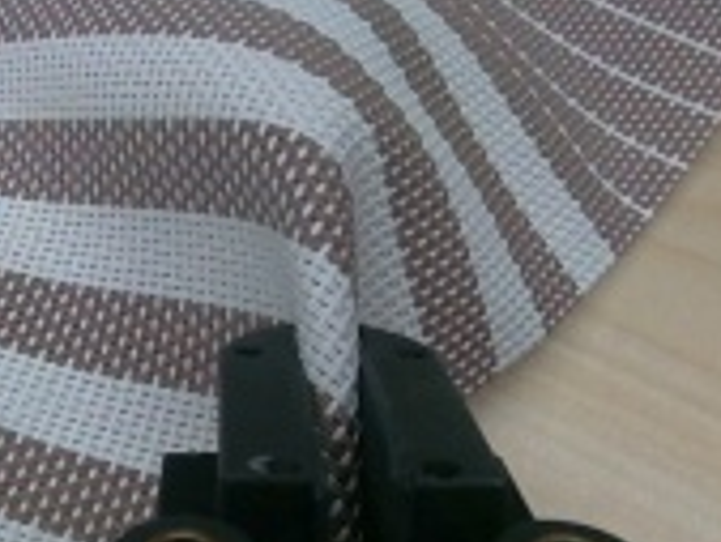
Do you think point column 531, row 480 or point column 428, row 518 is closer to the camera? point column 428, row 518
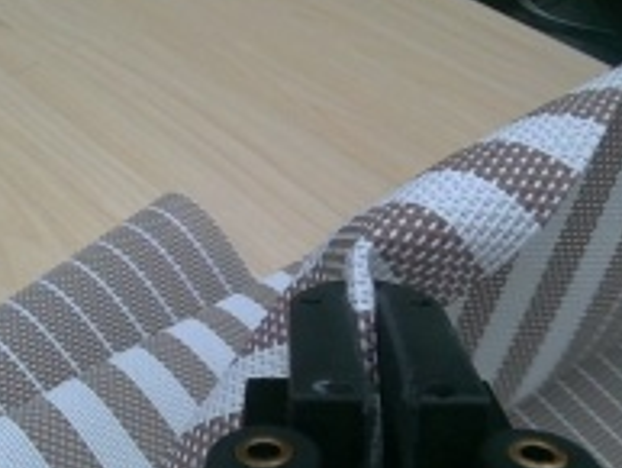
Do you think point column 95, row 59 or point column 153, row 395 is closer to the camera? point column 153, row 395
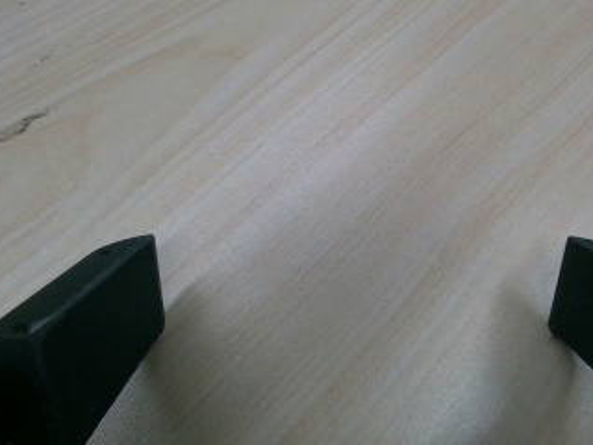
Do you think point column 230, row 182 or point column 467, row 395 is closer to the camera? point column 467, row 395
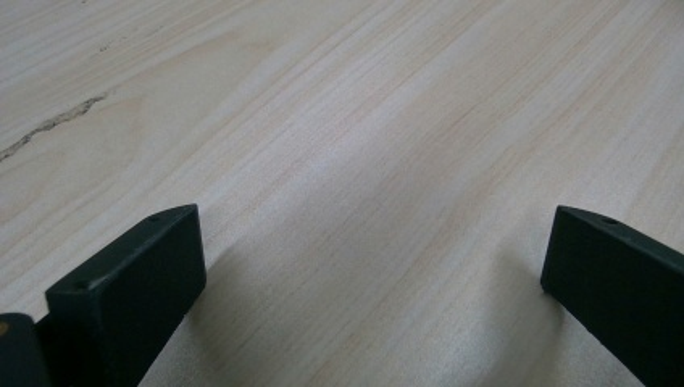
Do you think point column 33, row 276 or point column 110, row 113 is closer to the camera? point column 33, row 276
